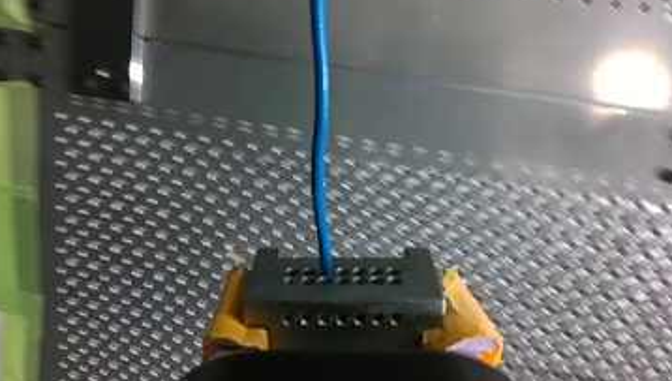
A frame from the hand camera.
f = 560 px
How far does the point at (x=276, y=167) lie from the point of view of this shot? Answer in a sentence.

It's about 456 mm away.

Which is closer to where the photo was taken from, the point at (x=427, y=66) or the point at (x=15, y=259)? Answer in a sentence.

The nearer one is the point at (x=427, y=66).

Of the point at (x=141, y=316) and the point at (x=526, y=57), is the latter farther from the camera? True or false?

False.

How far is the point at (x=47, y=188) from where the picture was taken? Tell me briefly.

482 mm or so.

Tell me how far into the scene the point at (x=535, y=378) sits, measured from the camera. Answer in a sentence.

Its depth is about 485 mm.

